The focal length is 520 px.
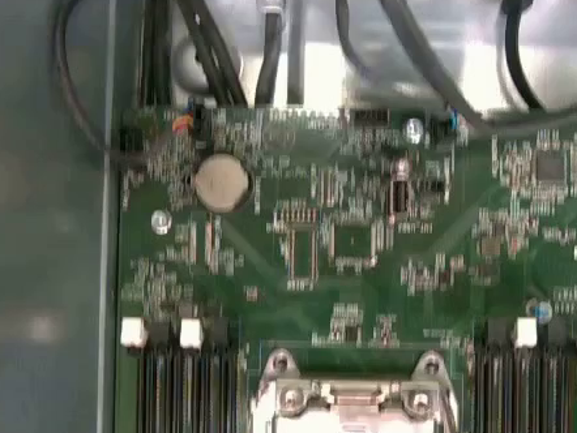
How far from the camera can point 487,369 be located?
179 millimetres

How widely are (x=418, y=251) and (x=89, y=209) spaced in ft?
0.386

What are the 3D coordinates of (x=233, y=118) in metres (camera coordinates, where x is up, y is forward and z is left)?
(0.037, 0.203, 0.021)

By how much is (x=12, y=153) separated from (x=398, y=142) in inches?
4.93

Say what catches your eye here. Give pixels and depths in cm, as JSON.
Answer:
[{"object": "green motherboard", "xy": [353, 240], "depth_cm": 19.2}]

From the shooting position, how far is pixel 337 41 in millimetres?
216

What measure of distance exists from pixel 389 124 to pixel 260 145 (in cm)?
4.9

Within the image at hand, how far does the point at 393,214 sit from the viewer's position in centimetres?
18.3

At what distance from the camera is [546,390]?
0.174 metres

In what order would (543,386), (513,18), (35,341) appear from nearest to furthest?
(35,341)
(543,386)
(513,18)

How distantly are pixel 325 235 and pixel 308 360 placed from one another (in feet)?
0.154

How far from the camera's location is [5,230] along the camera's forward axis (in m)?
0.142

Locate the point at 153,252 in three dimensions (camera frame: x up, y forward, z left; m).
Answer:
(-0.014, 0.200, 0.050)

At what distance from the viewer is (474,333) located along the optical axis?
183mm

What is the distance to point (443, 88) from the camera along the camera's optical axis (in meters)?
0.157

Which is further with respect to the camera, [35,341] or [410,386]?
[410,386]

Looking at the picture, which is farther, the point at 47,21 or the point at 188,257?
the point at 188,257

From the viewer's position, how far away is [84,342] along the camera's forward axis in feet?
0.594
